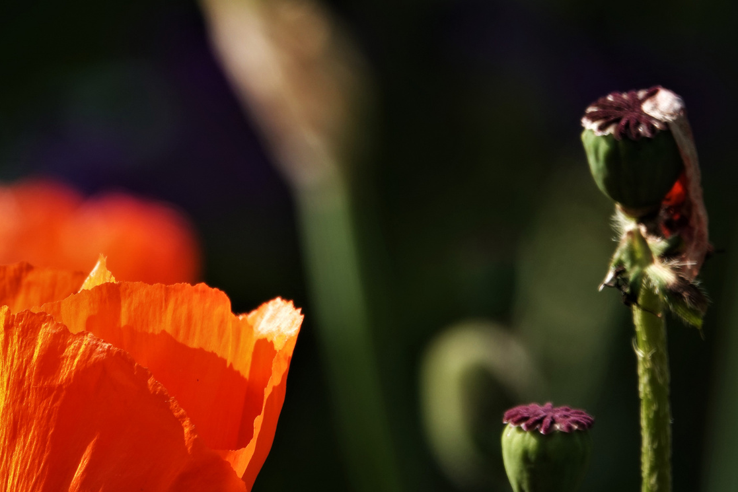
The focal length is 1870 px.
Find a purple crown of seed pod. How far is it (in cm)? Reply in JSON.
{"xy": [633, 112], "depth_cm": 40.1}
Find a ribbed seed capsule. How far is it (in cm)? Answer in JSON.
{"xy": [633, 146], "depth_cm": 39.2}
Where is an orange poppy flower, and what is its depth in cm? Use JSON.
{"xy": [88, 421], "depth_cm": 42.1}
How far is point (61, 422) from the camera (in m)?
0.422
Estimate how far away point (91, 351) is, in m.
0.412
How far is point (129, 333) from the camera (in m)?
0.445
